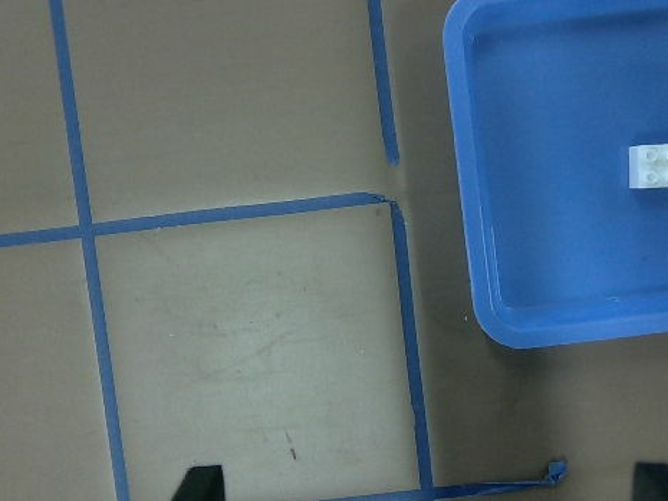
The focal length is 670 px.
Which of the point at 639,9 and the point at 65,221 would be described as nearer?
the point at 639,9

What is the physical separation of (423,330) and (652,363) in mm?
182

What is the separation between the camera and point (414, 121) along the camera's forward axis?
50.4 cm

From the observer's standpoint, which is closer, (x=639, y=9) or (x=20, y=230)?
(x=639, y=9)

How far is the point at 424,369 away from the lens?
52.1 cm

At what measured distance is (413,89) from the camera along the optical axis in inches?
19.77

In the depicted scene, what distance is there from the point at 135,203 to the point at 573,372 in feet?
1.197

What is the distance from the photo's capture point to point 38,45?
0.518 metres

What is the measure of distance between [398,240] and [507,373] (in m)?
0.135

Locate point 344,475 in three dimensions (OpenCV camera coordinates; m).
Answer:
(0.008, 0.178, 0.532)

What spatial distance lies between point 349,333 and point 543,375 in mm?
155

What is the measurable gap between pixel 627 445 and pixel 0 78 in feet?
1.845

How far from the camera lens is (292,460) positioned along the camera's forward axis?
53.4 centimetres

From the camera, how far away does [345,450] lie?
53.0 cm

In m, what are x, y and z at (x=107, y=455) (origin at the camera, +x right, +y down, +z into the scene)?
(-0.178, 0.162, 0.543)

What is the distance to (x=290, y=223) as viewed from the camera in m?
0.518

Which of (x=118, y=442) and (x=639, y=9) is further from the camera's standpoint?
(x=118, y=442)

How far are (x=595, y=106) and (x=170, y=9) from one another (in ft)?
1.087

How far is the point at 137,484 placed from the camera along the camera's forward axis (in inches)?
21.41

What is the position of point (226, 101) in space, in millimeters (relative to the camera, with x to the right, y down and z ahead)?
(-82, -114, 513)

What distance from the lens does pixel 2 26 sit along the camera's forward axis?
51.9 cm
